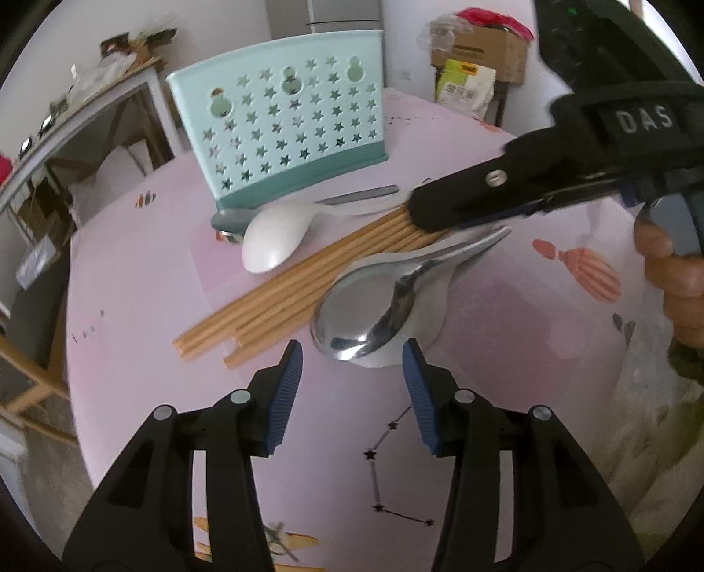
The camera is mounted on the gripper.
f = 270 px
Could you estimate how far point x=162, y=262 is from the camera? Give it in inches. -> roughly 8.0 in
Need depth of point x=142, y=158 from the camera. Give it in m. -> roughly 0.983 m
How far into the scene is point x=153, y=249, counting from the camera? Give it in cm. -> roughly 21.6 cm
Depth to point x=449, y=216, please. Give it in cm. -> roughly 9.2 cm
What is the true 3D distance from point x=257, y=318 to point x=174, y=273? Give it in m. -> roughly 0.104 m
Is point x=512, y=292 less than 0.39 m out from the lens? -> yes
